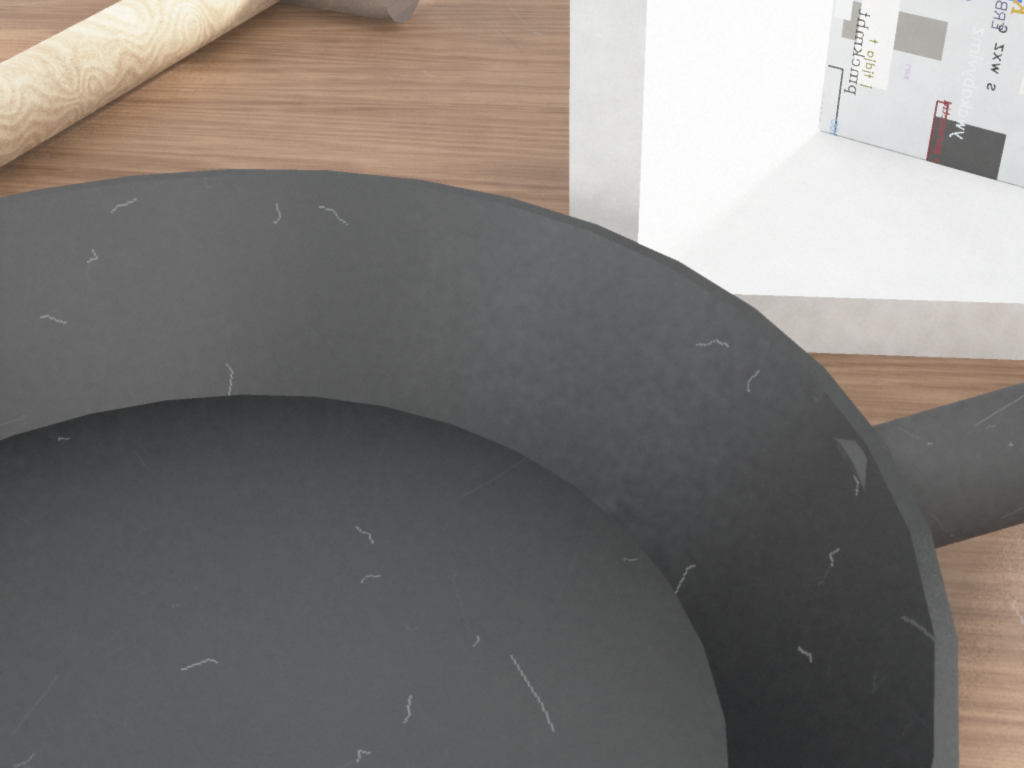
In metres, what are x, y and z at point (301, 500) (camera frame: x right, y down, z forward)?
(-0.042, 0.023, 0.268)

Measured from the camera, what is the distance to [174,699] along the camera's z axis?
228mm

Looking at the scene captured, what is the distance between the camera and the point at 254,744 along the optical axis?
22.0 centimetres

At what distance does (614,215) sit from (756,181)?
6.7 centimetres

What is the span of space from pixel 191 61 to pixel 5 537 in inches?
9.38

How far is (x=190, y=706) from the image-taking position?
227 mm

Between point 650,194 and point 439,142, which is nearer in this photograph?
point 650,194

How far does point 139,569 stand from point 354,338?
0.227 feet

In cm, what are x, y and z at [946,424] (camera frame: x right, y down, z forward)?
(6.9, 0.6, 21.5)

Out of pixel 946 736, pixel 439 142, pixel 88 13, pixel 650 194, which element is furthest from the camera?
pixel 88 13

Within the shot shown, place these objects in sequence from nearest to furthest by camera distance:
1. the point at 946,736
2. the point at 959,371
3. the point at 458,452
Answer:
the point at 946,736
the point at 458,452
the point at 959,371

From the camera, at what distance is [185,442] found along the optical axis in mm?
284

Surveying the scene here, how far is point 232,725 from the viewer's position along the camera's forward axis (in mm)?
223

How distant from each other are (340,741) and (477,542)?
51mm

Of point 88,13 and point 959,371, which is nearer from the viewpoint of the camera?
point 959,371

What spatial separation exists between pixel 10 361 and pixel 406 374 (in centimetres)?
8.3

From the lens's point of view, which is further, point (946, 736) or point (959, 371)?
point (959, 371)

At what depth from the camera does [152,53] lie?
0.428 m

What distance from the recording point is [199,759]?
0.218m

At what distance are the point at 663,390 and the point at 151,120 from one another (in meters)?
0.230

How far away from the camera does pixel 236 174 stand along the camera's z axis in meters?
0.292

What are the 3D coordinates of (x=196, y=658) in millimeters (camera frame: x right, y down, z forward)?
(-55, 48, 235)

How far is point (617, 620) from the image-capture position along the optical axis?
24.0 centimetres
